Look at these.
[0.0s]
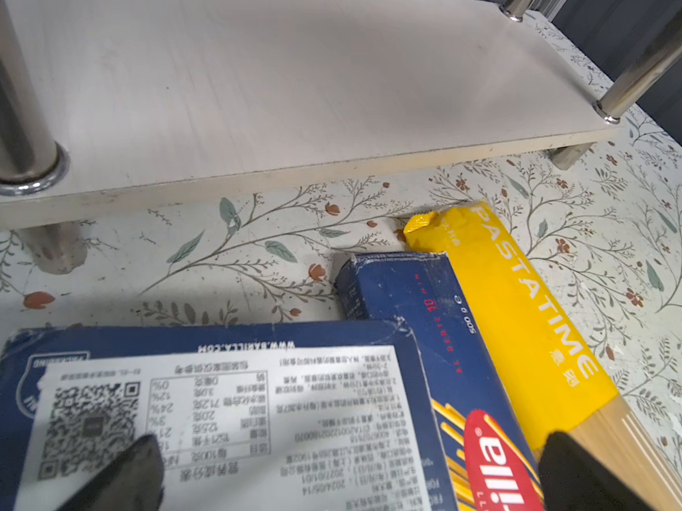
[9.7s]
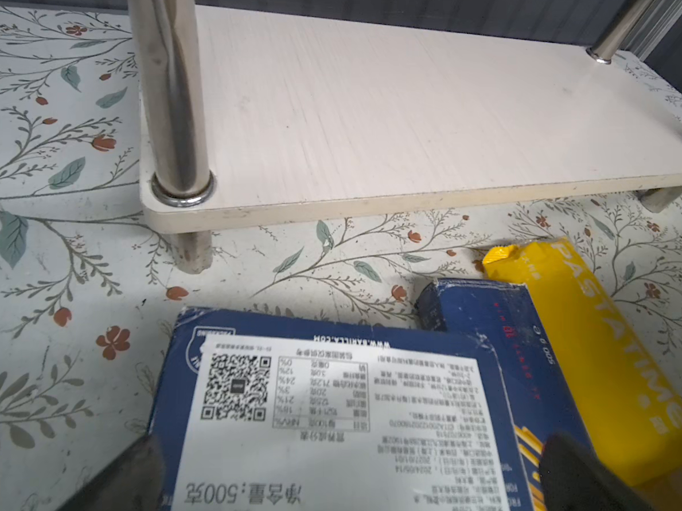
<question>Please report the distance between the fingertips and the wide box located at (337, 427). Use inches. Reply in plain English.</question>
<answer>That's about 1.8 inches.</answer>
